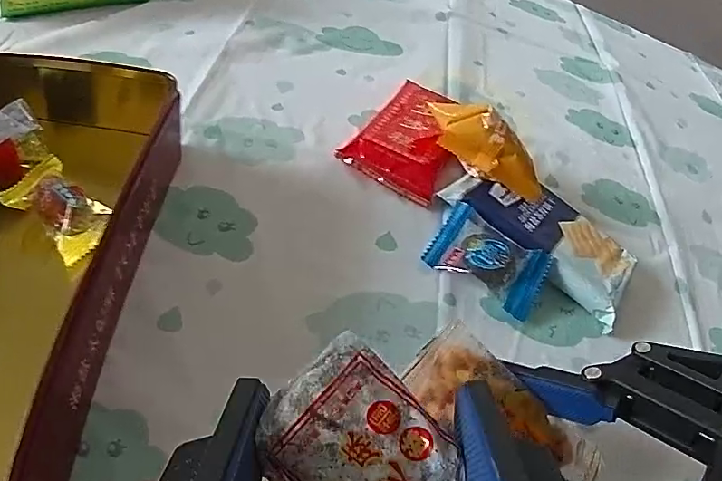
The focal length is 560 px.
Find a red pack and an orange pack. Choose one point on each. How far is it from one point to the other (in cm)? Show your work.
Red pack: at (400, 137), depth ≈ 34.0 cm
Orange pack: at (486, 146), depth ≈ 31.4 cm
Offset in the image plane ≈ 4.9 cm
Depth offset = 34.0 - 31.4 = 2.6 cm
Straight-line distance = √(offset in the image plane² + depth offset²) = √(4.9² + 2.6²) = 5.5 cm
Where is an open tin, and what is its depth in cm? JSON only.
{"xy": [97, 291], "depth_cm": 20.3}
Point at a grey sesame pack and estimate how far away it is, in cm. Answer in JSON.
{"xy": [369, 472], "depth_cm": 10.6}
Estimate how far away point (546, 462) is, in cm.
9.0
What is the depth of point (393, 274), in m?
0.29
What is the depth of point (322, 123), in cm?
35.3
